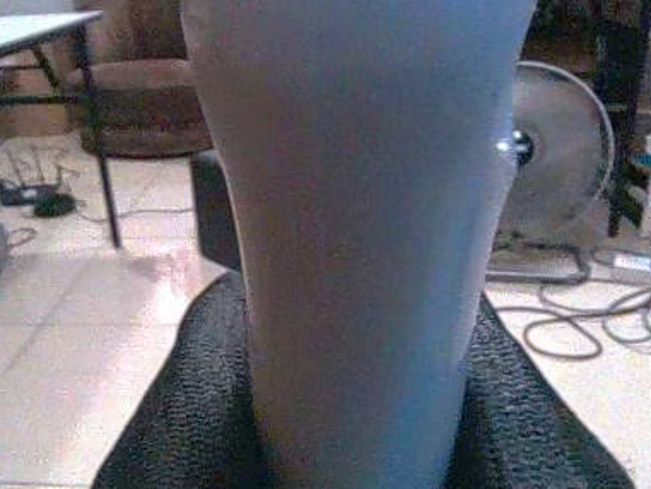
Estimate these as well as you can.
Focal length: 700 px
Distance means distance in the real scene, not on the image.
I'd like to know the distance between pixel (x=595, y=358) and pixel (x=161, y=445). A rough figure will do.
141cm
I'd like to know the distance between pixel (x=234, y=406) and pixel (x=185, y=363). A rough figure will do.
1cm
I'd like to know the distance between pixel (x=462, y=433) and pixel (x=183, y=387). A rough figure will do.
3cm
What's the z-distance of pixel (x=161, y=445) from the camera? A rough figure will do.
6cm
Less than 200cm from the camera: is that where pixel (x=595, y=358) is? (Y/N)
Y
